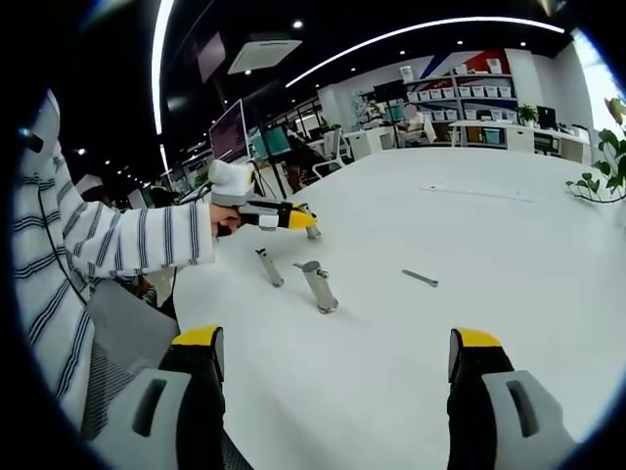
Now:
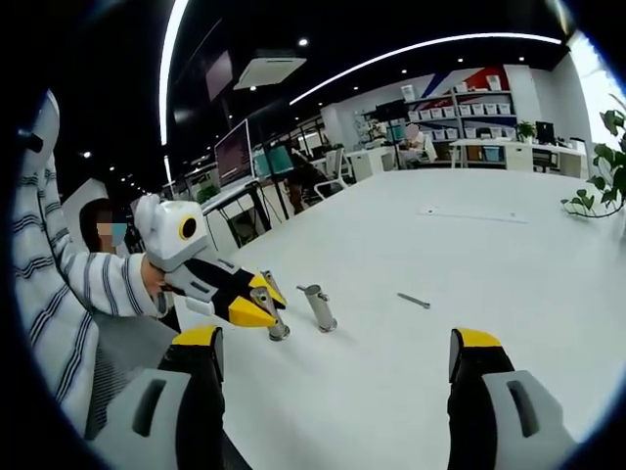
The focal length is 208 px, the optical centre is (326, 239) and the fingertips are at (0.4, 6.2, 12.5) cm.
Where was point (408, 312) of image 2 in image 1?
[412, 290]
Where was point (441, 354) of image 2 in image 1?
[443, 349]
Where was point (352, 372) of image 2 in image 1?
[355, 355]
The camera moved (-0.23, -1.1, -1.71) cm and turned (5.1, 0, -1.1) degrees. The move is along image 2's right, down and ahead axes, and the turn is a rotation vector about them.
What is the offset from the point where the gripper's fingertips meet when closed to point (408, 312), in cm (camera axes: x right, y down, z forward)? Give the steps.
Same point in image 1: (412, 290)
Lens distortion: small
With the camera's turn undone = (412, 290) rotated by (-5.1, 0, 1.1) degrees = (413, 312)
Parallax in x = 413 - 408 = 5 px, too small to triangulate
Depth by eye: about 23.2 cm
Right of the camera: about 10.1 cm
Down from the camera: about 9.0 cm
From the fingertips = (right, down, depth) - fingertips = (10.1, 9.0, 23.2) - (0.4, 6.2, 12.5) = (9.7, 2.8, 10.7) cm
Would the fingertips close on that exact spot? no
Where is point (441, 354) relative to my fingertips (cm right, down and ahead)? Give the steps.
Same point in image 1: (443, 349)
Lens distortion: too large to triangulate
Depth by eye: about 16.3 cm
Right of the camera: about 11.7 cm
Down from the camera: about 11.7 cm
From the fingertips = (right, down, depth) - fingertips = (11.7, 11.7, 16.3) - (0.4, 6.2, 12.5) = (11.3, 5.5, 3.8) cm
Would the fingertips close on that exact spot? no
